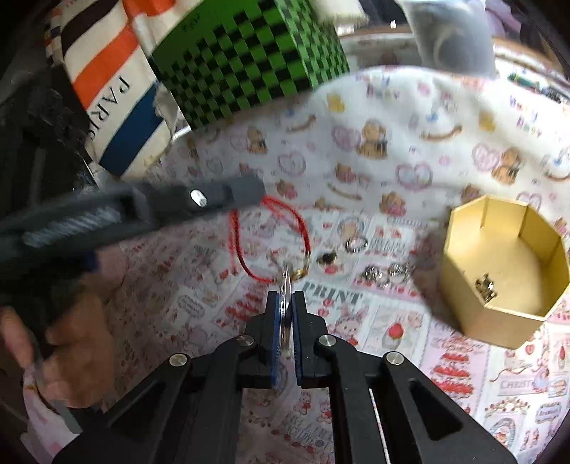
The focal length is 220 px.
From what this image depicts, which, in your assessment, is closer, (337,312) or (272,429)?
(272,429)

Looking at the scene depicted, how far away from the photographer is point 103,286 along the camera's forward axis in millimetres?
277

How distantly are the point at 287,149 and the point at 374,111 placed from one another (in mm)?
105

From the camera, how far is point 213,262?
0.250m

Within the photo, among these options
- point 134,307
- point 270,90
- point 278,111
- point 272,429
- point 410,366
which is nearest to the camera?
point 410,366

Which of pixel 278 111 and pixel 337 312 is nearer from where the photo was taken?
pixel 337 312

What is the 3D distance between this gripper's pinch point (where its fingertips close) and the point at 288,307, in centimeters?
1.7

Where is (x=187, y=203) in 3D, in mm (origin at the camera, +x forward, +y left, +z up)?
(85, 41, 16)

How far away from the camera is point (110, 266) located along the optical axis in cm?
30.3

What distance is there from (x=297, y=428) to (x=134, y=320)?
9.44 inches

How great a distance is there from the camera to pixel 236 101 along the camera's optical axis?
0.594 ft

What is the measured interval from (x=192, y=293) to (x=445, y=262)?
24.2 cm

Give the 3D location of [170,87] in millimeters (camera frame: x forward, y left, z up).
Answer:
(191, 140, 187)

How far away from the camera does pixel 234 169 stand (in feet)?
0.944

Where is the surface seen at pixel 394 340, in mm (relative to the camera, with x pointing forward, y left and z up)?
(126, -76, -69)

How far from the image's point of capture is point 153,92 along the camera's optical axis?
0.243m

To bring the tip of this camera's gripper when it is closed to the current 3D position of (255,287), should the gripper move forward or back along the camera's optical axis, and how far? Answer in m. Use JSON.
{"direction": "forward", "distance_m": 0.077}

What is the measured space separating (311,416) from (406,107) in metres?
0.234

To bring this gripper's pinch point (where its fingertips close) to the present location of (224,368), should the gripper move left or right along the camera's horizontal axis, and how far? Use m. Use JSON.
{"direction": "left", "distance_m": 0.021}

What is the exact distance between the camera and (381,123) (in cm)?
15.3

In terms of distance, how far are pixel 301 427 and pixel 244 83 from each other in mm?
273

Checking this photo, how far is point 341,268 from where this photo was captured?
0.626ft

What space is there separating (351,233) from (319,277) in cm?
6.0

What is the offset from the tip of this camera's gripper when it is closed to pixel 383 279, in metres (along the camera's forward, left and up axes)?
(0.037, -0.080, 0.005)

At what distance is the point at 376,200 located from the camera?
8.49 inches

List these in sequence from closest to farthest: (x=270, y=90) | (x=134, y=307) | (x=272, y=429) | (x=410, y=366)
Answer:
(x=410, y=366) < (x=272, y=429) < (x=270, y=90) < (x=134, y=307)

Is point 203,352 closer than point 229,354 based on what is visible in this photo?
No
